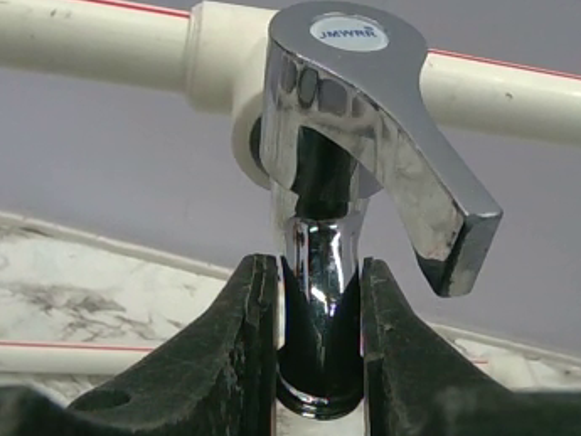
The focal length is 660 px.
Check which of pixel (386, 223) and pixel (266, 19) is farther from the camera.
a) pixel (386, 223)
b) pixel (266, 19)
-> a
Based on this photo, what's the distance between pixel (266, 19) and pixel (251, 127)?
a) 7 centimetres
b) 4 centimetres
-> b
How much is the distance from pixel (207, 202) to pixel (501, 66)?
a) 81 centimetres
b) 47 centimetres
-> b
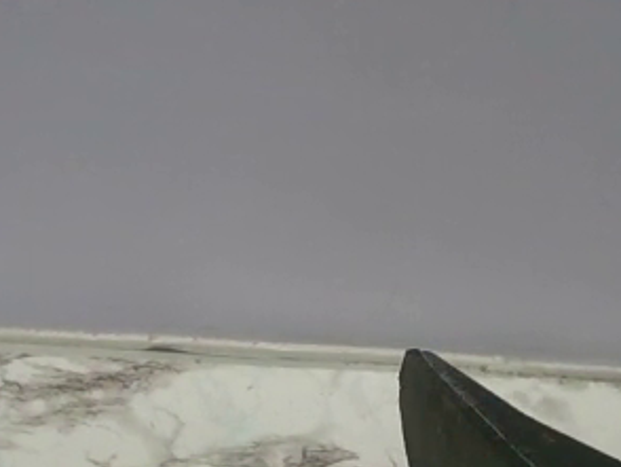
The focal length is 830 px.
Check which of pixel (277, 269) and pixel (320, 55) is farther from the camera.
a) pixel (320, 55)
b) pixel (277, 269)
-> b
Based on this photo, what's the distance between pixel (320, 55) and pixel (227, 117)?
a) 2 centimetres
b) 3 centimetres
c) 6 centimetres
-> c
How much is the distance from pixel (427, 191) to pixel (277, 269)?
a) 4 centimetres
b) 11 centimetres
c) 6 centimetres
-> b
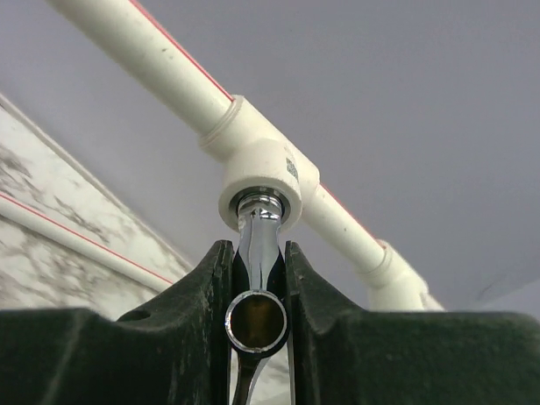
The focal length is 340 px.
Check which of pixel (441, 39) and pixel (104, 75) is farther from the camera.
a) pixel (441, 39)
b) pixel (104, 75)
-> b
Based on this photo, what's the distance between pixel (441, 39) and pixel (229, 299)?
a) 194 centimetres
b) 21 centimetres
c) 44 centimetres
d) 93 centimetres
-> c
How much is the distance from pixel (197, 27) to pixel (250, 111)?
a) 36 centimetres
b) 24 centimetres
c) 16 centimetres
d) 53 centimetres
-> a
